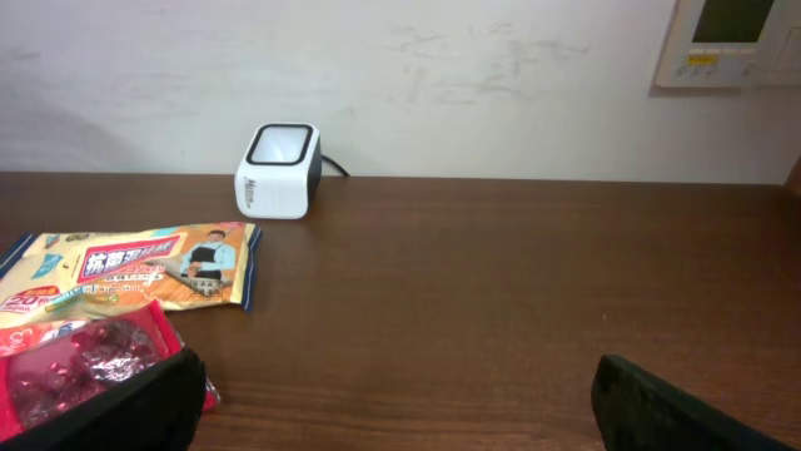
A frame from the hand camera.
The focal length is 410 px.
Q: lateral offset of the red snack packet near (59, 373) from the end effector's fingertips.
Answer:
Close to 8.3 in left.
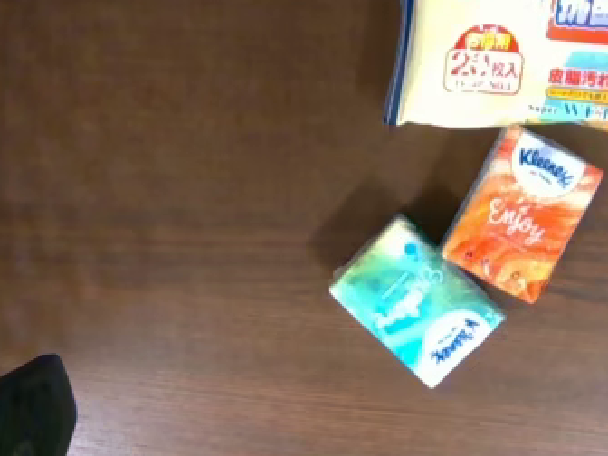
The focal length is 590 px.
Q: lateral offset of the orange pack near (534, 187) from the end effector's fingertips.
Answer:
Close to 3.3 in right.
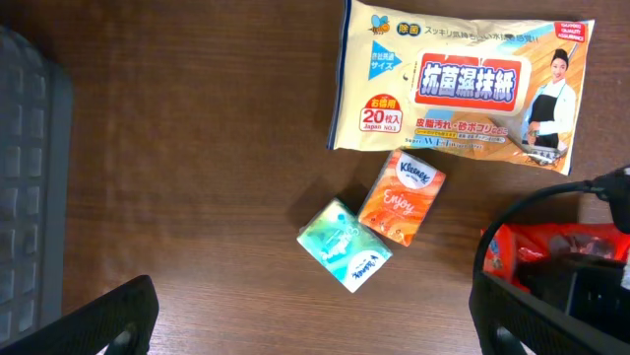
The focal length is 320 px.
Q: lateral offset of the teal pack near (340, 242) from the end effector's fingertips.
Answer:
Close to 0.9 in right.
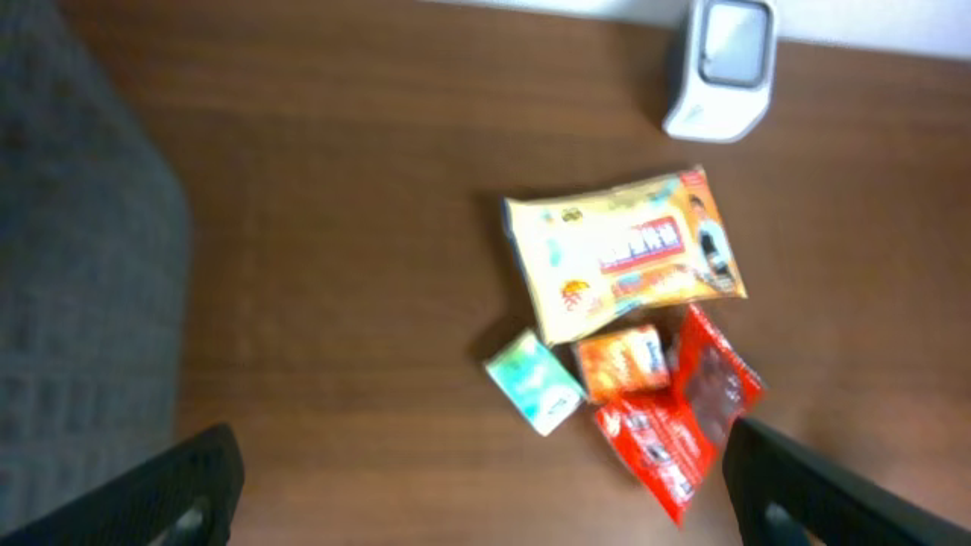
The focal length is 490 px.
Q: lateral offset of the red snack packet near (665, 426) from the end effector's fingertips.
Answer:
Close to 5.8 in right.
